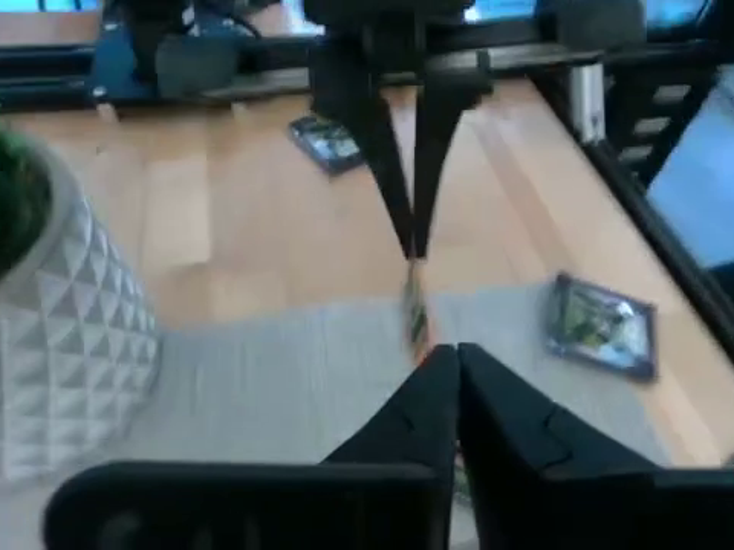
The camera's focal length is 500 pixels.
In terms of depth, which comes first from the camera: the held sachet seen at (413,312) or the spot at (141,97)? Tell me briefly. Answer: The held sachet seen at (413,312), it seems.
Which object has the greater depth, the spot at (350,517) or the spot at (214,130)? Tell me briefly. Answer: The spot at (214,130) is more distant.
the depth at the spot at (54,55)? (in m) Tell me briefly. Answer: 0.472 m.
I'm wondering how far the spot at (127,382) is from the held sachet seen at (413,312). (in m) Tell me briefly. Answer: About 0.173 m, straight-line.
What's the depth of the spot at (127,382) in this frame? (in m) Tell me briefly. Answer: Depth: 0.273 m.
